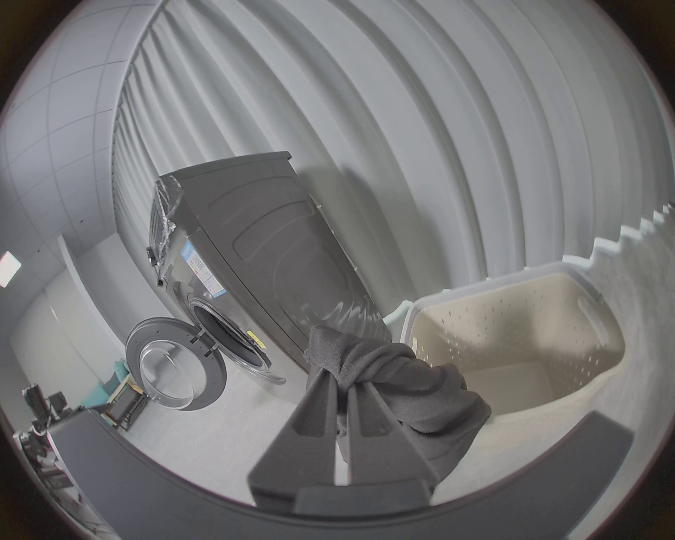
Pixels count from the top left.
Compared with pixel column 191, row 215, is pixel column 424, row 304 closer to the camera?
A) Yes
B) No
B) No
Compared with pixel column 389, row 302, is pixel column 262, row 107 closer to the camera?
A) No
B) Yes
B) Yes
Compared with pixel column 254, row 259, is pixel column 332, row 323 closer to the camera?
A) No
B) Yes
A) No
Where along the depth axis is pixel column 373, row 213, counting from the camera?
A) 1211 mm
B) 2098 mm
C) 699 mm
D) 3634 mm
C) 699 mm
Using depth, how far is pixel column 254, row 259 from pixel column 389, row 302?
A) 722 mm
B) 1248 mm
A) 722 mm
